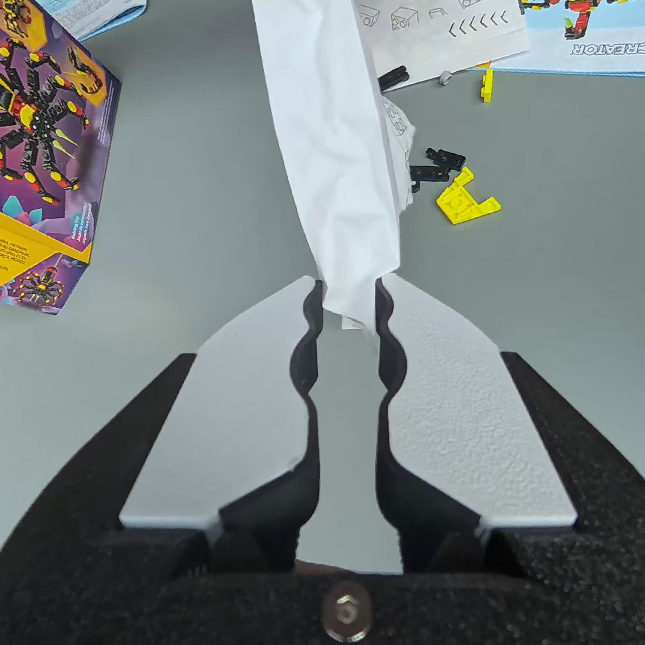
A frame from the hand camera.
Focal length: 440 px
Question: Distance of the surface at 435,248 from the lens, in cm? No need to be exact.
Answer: ~23 cm

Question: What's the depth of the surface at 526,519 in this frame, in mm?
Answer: ~62 mm

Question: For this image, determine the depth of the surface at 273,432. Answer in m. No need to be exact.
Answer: ~0.08 m

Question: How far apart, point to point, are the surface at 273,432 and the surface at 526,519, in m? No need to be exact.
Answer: ~0.04 m

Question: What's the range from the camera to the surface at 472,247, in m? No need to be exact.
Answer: ~0.22 m

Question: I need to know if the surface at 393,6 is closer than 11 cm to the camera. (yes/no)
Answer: No

